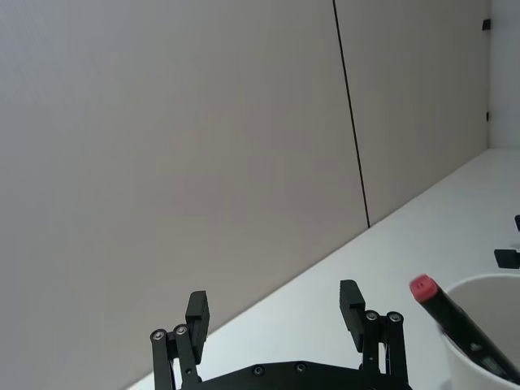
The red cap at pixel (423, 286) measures 14 mm across.
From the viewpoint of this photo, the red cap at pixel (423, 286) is 176 mm away.
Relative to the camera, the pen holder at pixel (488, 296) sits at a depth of 217 mm.
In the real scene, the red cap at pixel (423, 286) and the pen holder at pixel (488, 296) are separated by 80 mm, point to point.
